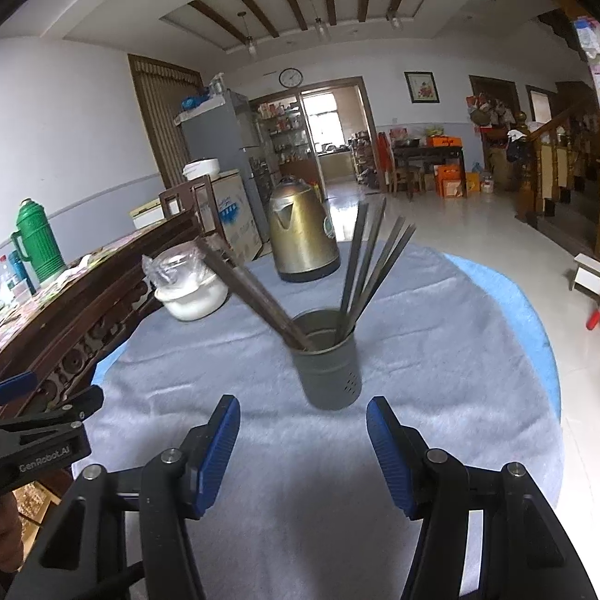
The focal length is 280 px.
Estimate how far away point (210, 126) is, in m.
2.307
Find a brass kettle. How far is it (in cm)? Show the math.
Position in the image: (301, 230)
Opposite edges: (270, 235), (331, 221)
Span in the image = √((331 − 270)² + (235 − 221)²) = 63 px
Real span ≈ 13.8 cm
Distance from the camera = focal length × real span ÷ span in the image = 280 × 13.8 ÷ 63 = 61.3 cm
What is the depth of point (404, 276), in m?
0.551
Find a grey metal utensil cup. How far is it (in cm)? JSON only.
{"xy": [330, 375], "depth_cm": 29.8}
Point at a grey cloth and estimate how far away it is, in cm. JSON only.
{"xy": [304, 519], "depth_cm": 22.8}
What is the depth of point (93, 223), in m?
1.453
